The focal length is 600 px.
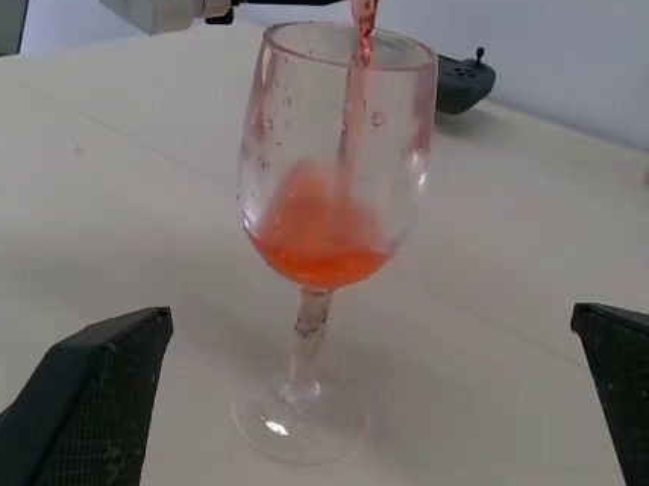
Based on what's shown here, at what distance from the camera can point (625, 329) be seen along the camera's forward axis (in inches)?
3.49

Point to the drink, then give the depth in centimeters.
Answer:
(319,247), 21.6 centimeters

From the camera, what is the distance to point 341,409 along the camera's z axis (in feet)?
0.959

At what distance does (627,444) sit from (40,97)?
61.4 centimetres

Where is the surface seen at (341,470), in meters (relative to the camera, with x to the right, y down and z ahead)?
(0.008, 0.101, 0.263)

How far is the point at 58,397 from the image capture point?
6.6 cm

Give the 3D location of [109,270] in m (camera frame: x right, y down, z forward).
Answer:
(-0.132, 0.017, 0.365)

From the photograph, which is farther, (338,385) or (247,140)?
(338,385)

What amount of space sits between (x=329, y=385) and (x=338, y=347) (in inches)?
1.15

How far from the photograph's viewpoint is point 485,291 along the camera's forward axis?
0.391m

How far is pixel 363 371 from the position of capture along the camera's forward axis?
316mm

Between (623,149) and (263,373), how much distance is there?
513mm

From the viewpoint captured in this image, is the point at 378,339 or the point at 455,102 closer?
the point at 378,339

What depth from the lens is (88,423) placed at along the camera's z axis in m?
0.068

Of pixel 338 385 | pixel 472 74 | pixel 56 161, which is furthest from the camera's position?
pixel 472 74

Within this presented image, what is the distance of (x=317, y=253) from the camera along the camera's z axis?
21.7 centimetres

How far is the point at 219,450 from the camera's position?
0.264m

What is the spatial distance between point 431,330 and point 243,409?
0.407ft
